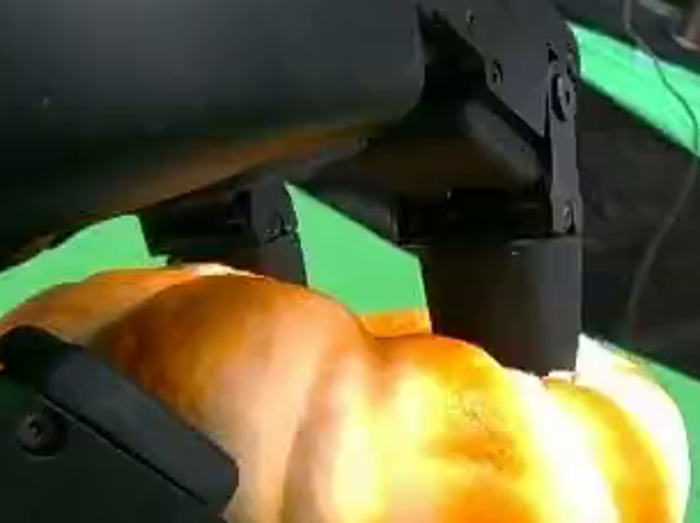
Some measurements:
By my estimate, the surface at [545, 200] is 13.1 cm from the camera.
The camera sees the surface at [540, 255] at a depth of 13.2 cm.
The distance from the camera to the surface at [630, 24] comes out to 121.1 cm.
The surface at [604, 14] has a depth from the camera of 116.4 cm.
Of the surface at [356, 283] and the surface at [655, 134], the more distant from the viewpoint is the surface at [655, 134].
Straight-line distance, the surface at [545, 200] to the surface at [655, 134]: 83.3 cm.
From the viewpoint of this photo, the surface at [694, 251] is 92.7 cm away.
